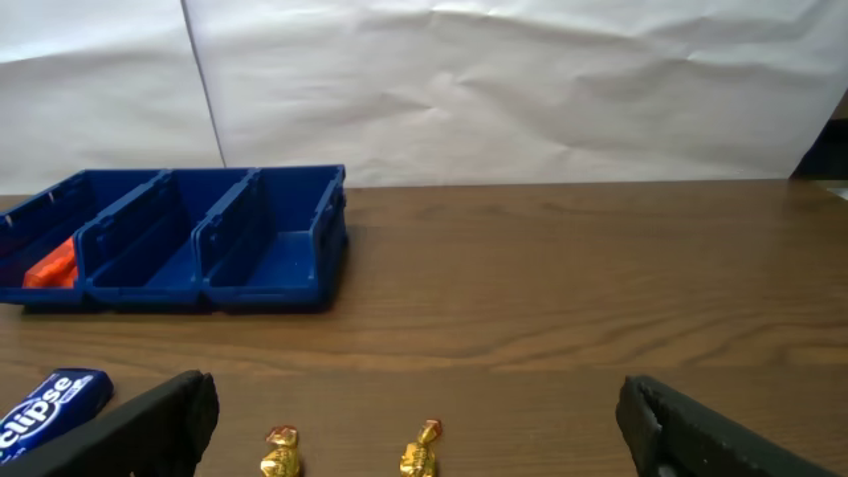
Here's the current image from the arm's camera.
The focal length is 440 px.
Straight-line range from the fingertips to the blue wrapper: 11.7 in.
